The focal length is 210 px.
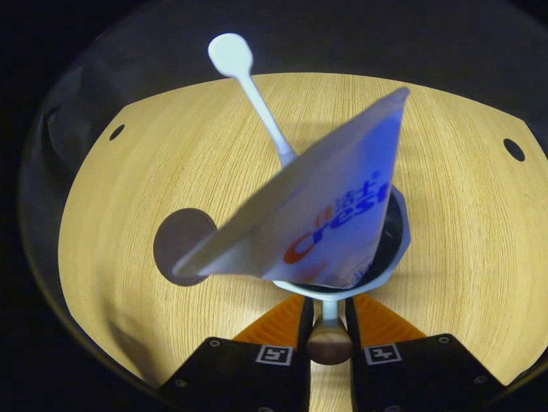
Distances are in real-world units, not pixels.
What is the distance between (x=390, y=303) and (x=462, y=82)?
45.7 cm

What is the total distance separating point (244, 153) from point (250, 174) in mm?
37

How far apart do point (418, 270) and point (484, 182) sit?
171 mm

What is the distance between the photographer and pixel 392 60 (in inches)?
10.21

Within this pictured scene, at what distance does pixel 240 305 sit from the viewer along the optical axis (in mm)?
181

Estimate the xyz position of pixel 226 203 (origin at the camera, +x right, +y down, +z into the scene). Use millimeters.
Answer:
(-52, -3, 229)

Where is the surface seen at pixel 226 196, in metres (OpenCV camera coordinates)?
(-0.053, -0.012, 0.233)

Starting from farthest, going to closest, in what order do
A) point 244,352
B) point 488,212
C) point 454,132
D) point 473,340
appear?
point 454,132, point 488,212, point 473,340, point 244,352

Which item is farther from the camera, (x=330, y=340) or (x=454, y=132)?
(x=454, y=132)

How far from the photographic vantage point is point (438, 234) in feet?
0.553

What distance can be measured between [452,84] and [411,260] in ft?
1.317

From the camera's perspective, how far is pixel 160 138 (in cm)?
31.6

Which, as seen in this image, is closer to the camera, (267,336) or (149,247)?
(267,336)

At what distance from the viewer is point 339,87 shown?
28.8cm

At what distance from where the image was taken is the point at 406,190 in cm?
19.6

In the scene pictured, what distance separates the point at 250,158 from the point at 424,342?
25.0cm

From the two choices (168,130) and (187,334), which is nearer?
(187,334)

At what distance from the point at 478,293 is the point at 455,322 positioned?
0.045m

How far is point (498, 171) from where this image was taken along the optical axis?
17.3 cm

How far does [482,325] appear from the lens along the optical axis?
0.349 feet

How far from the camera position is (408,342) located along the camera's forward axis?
0.180 ft

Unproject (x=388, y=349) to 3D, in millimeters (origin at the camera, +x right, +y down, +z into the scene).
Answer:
(40, 62, 55)

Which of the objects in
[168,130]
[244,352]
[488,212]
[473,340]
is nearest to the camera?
[244,352]
